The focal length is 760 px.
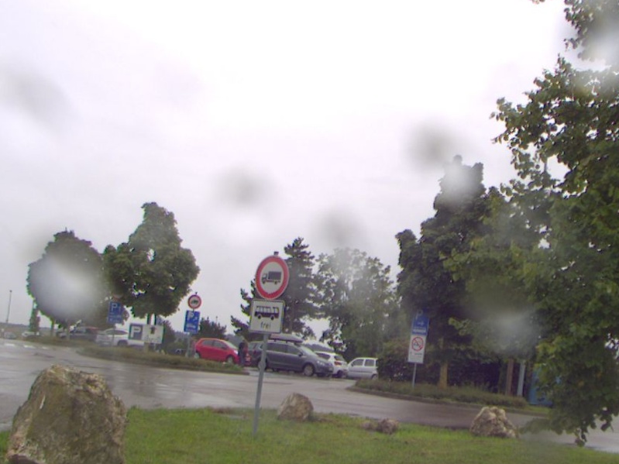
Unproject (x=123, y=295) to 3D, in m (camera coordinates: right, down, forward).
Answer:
(-7.94, 2.68, 33.55)

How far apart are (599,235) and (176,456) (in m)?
5.22

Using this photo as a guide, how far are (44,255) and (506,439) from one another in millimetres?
56231

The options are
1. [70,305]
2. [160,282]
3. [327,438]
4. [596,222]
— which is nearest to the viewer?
[596,222]

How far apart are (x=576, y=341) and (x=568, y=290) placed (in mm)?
432

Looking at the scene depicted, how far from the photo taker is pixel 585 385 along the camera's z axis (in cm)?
585

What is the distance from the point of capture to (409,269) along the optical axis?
25.6 metres

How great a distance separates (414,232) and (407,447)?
55.4 ft

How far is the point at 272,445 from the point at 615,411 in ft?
16.5

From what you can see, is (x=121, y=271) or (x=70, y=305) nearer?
(x=121, y=271)

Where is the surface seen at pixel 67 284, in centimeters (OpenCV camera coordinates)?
(-1567, 342, 5122)

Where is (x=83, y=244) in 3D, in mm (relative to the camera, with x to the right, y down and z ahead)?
(-15008, 958, 52870)

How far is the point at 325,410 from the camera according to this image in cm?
1549

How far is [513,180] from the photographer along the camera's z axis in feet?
22.9

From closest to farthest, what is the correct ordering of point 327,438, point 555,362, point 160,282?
point 555,362 → point 327,438 → point 160,282

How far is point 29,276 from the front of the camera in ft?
202

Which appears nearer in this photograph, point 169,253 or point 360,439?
point 360,439

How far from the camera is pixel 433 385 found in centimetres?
2587

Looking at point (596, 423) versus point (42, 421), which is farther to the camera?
point (42, 421)

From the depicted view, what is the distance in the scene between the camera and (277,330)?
10426mm

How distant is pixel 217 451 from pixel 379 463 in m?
2.03

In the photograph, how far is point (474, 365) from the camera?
29.4 meters

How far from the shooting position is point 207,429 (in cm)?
1053
